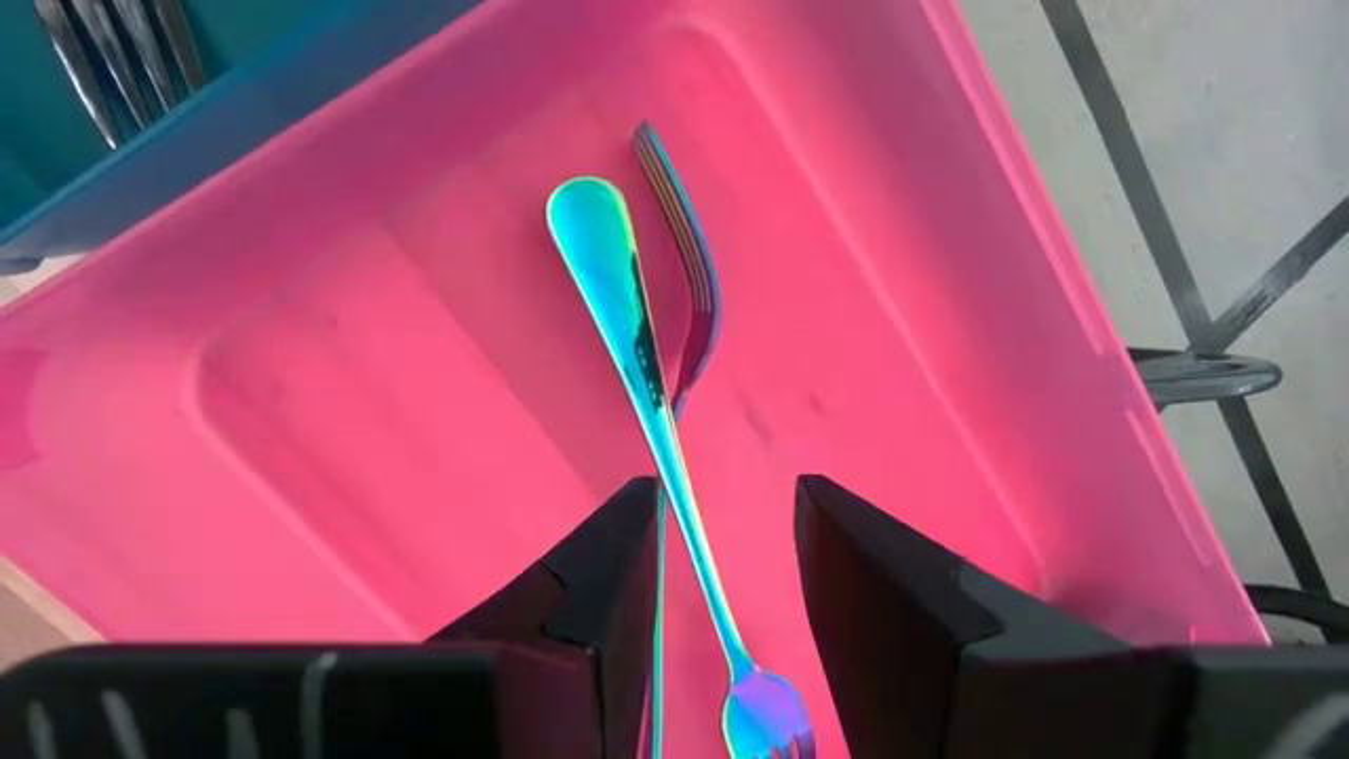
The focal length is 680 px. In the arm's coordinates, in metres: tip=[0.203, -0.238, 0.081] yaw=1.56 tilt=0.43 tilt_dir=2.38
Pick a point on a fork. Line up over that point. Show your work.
Fork: pixel (766, 719)
Where the gripper would land: (615, 435)
Error right in the picture ≈ 0.042 m
Error up in the picture ≈ -0.084 m
Picture right, in the arm's axes = (cos(yaw), sin(yaw)) = (cos(1.56), sin(1.56)) = (0.011, 1.000)
Picture up, in the arm's axes = (-sin(yaw), cos(yaw)) = (-1.000, 0.011)
Move = error right × picture right + error up × picture up = 0.042 × (0.011, 1.000) + (-0.084) × (-1.000, 0.011) = (0.084, 0.041) m
Target = tip + move = (0.203, -0.238) + (0.084, 0.041) = (0.287, -0.197) m
Distance to move = √(0.084² + 0.041²) = 0.093 m
Lined up already (within 0.02 m)? 0.093 ≥ 0.02, so no
